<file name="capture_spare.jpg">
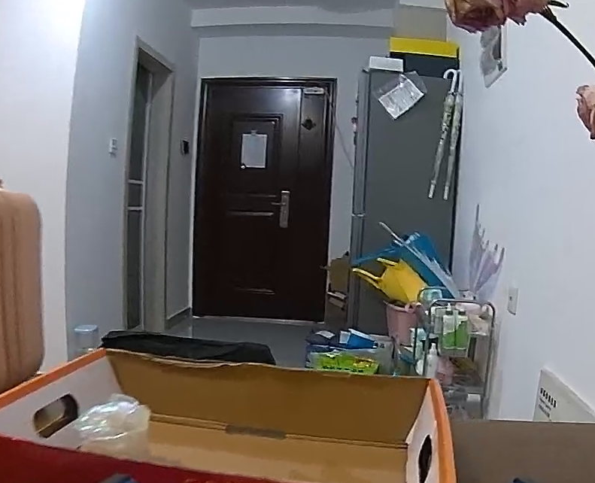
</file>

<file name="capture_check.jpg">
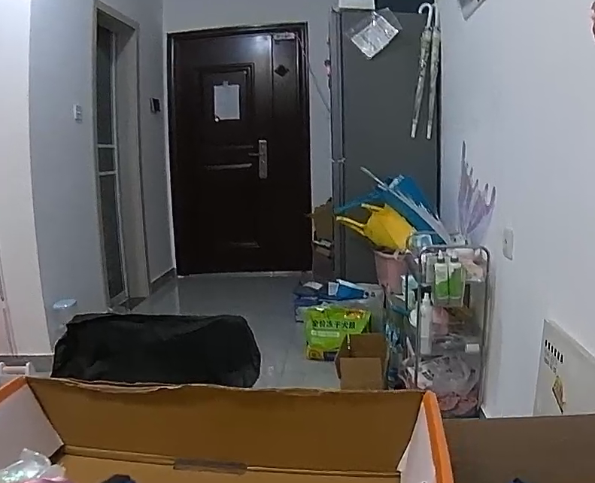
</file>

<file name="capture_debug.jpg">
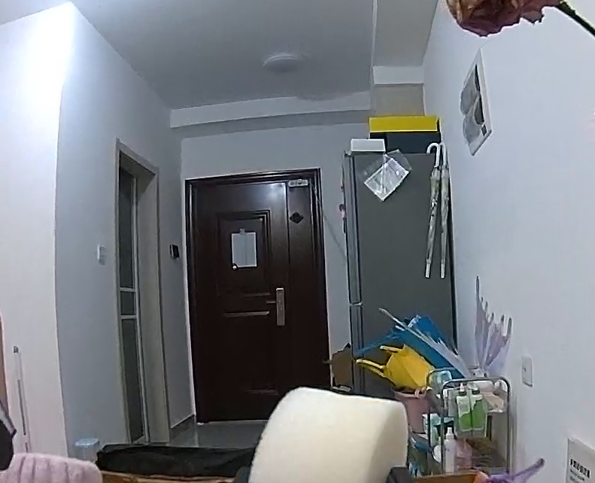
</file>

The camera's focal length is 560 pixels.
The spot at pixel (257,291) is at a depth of 4.72 m.
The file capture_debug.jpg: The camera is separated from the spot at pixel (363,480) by 0.11 m.
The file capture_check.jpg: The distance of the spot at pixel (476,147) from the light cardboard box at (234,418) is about 1.92 m.
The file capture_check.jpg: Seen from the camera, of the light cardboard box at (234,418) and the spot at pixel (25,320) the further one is the spot at pixel (25,320).
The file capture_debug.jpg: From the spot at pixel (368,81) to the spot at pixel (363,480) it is 4.41 m.
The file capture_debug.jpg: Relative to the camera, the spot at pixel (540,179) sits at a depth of 1.51 m.
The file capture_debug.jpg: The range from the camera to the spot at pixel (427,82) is 3.41 m.
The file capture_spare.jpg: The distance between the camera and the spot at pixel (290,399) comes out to 0.50 m.
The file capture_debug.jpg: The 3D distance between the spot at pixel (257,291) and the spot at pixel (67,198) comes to 2.21 m.
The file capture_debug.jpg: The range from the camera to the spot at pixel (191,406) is 4.63 m.
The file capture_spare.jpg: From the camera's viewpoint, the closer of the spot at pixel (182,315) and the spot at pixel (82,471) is the spot at pixel (82,471).
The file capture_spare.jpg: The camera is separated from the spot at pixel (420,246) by 2.64 m.
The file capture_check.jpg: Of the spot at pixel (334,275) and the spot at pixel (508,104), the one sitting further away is the spot at pixel (334,275).
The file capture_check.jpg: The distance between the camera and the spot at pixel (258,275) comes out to 4.81 m.
